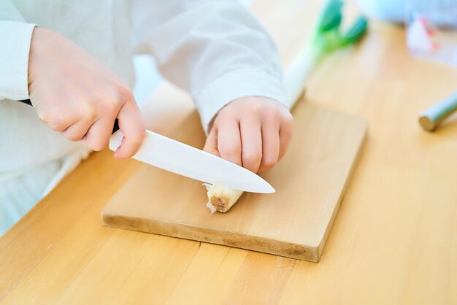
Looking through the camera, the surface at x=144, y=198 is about 863 millimeters away.
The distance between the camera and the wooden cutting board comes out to 825 millimeters.
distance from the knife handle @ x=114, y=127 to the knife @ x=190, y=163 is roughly 82 millimeters
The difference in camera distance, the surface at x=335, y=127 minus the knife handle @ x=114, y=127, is 147 millimeters.
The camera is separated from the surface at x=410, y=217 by 828 millimeters.
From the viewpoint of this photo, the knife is 820 millimeters away.
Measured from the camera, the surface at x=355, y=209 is 844 millimeters away.
